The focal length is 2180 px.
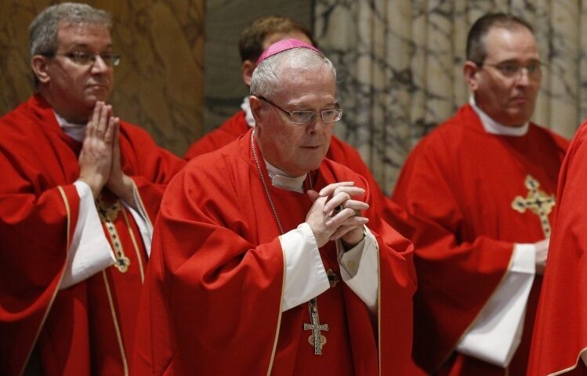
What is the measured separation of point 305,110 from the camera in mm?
7859

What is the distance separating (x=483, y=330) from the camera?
35.0 feet

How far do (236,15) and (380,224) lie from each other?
17.4 ft

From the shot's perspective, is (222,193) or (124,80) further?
(124,80)

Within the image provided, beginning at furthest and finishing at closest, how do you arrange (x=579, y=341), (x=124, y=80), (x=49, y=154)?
1. (x=124, y=80)
2. (x=49, y=154)
3. (x=579, y=341)

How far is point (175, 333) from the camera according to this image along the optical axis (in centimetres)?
787

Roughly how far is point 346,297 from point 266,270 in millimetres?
554

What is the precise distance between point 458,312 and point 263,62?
304cm

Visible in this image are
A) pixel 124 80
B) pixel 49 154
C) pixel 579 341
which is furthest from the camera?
pixel 124 80

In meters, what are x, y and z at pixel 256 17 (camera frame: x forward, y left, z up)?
(13.75, 0.23, 1.08)

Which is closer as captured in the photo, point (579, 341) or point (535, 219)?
point (579, 341)

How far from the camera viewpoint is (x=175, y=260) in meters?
7.74

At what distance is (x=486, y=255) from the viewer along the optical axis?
35.2 ft

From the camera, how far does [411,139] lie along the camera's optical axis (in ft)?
46.0

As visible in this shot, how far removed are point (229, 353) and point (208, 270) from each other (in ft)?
0.98

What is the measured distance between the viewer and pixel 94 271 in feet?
31.6

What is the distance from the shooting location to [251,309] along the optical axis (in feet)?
24.7

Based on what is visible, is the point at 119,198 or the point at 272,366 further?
the point at 119,198

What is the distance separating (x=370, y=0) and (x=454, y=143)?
264cm

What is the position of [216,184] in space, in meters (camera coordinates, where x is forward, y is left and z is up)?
(8.05, 0.28, 0.01)

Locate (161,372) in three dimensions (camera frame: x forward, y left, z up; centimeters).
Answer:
(796, 48, -67)

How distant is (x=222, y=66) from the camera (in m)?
13.6

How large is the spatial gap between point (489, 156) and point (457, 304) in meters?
1.02
